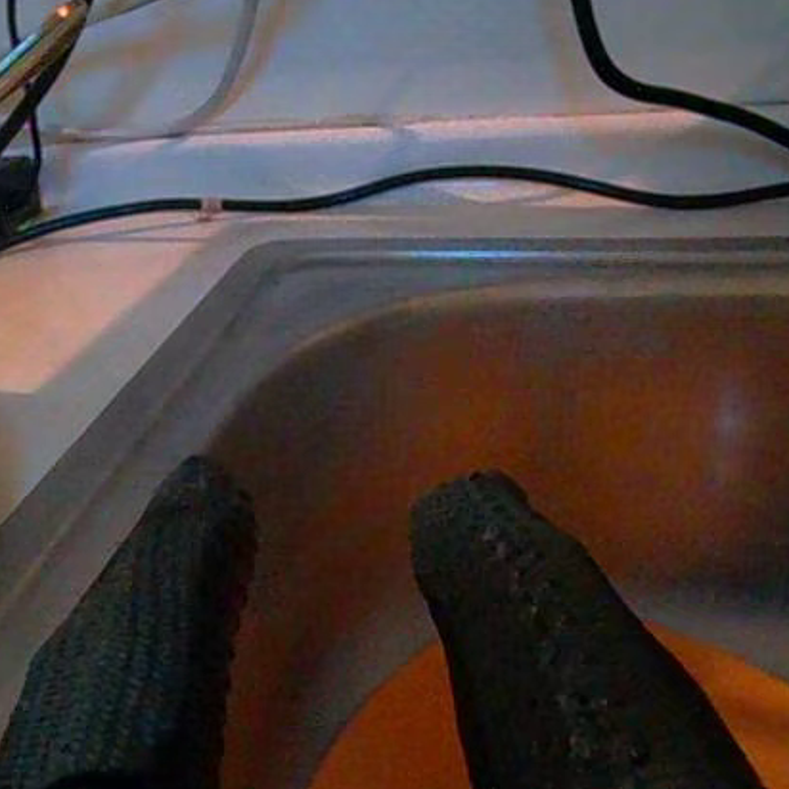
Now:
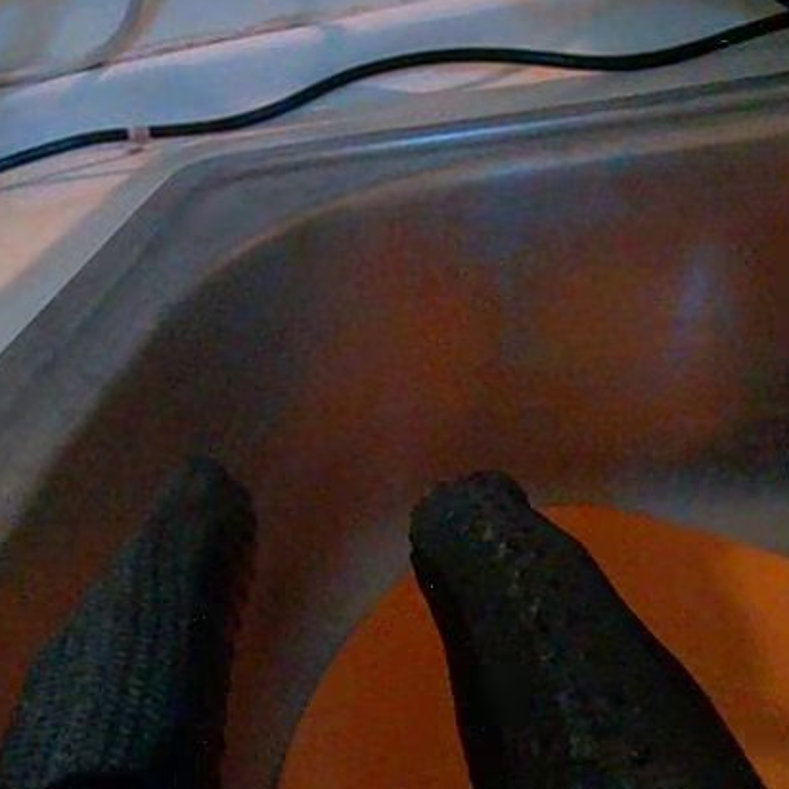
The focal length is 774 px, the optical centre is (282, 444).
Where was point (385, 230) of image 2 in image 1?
[441, 334]
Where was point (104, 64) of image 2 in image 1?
[185, 134]
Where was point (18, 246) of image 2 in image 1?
[95, 304]
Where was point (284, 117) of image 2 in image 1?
[349, 206]
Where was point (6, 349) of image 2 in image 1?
[95, 417]
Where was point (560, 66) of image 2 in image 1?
[613, 196]
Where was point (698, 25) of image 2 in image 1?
[743, 177]
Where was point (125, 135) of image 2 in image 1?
[198, 204]
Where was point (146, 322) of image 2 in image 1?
[224, 406]
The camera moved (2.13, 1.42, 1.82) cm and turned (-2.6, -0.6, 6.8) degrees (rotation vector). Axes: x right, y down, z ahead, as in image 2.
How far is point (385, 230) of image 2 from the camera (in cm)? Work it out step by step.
Same point in image 1: (441, 334)
Lens distortion: small
With the camera's turn undone = (441, 334) rotated by (2.6, 0.6, -6.8) degrees = (434, 279)
Parallax in x = 434 - 385 = 49 px
Pixels from centre = 434 - 282 = 152 px
Depth = (focal length · move right - pixels from centre · move ahead) / parallax = (774 · 2.13 - 152 · 1.82) / 49 = (1648.62 - 276.64) / 49 = 1371.98 / 49 = 28.0 cm
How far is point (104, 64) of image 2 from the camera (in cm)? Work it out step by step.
Same point in image 1: (185, 134)
Lens distortion: small
With the camera's turn undone = (185, 134) rotated by (2.6, 0.6, -6.8) degrees = (153, 107)
Parallax in x = 153 - 104 = 49 px
Pixels from centre = 153 - 282 = -129 px
Depth = (focal length · move right - pixels from centre · move ahead) / parallax = (774 · 2.13 - (-129) · 1.82) / 49 = (1648.62 - (-234.78)) / 49 = 1883.4 / 49 = 38.4 cm
